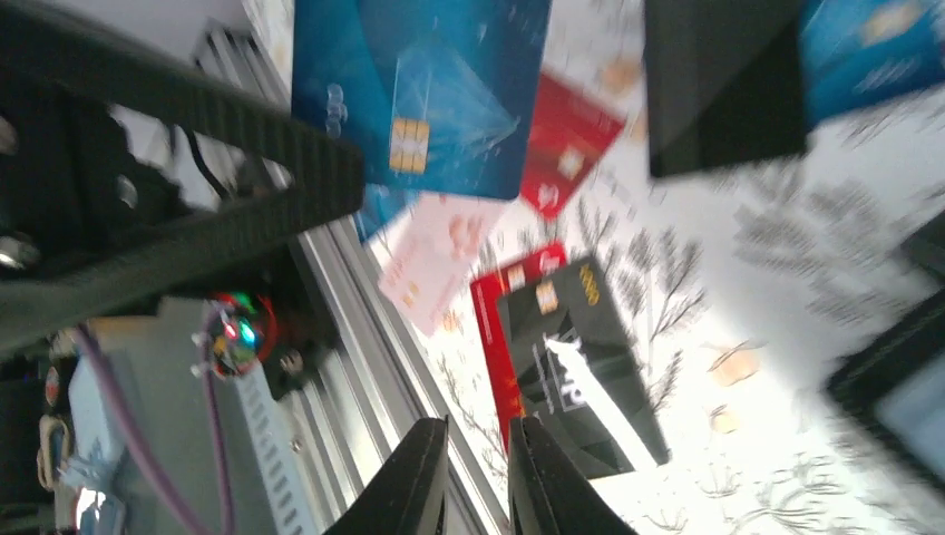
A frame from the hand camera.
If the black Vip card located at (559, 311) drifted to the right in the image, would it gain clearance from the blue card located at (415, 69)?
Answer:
yes
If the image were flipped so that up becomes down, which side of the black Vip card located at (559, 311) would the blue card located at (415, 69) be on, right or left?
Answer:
left
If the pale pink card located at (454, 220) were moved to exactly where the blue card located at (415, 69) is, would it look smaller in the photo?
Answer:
no
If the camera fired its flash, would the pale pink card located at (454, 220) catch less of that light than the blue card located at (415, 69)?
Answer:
yes
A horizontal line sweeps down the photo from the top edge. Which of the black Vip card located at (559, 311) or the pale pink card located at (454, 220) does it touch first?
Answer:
the pale pink card
